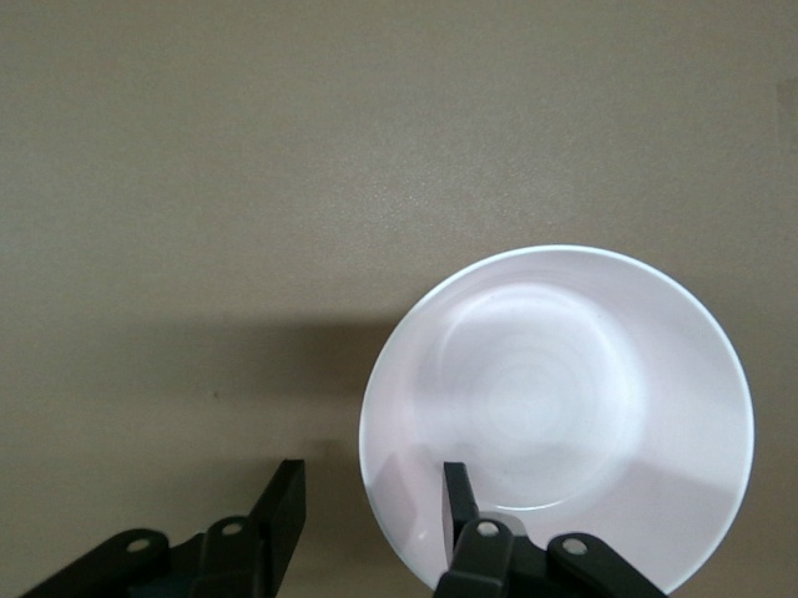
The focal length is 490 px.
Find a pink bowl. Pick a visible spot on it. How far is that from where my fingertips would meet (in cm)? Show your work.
Where the fingertips would meet: pixel (372, 487), depth: about 16.4 cm
Pink bowl: pixel (561, 399), depth: about 18.7 cm
Ahead = object depth - fingertip depth = 18.7 - 16.4 = 2.3 cm
Right of the fingertips: about 7.2 cm
Down from the fingertips: about -2.5 cm
Straight-line distance = sqrt(ahead^2 + right^2 + down^2) = sqrt(2.3^2 + 7.2^2 + (-2.5)^2) = 8.0 cm
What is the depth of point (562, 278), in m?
0.17
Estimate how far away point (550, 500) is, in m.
0.19
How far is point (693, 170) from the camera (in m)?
0.18
